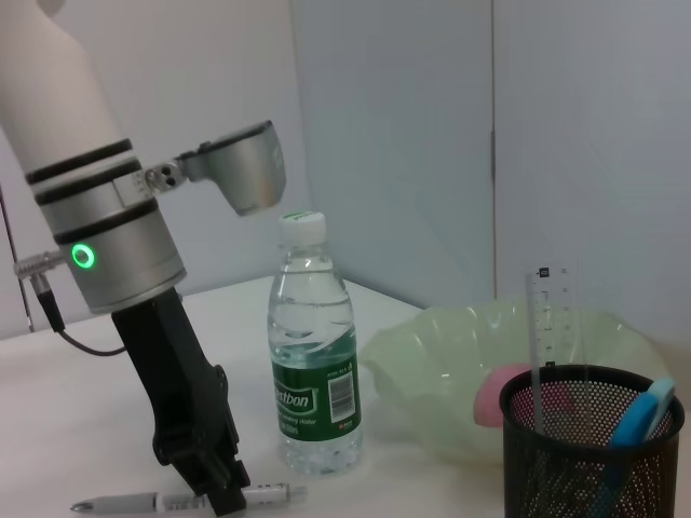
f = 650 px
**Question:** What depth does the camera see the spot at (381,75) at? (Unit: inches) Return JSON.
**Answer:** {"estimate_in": 29.0}

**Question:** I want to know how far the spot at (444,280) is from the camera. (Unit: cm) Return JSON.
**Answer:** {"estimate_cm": 72.1}

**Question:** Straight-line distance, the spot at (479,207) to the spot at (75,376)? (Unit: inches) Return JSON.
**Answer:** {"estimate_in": 17.0}

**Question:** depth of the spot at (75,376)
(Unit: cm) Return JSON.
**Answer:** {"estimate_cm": 64.9}

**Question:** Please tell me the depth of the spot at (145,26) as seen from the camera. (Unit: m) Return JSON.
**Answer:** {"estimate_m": 0.789}

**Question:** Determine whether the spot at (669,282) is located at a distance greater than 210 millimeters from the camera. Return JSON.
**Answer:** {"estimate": true}

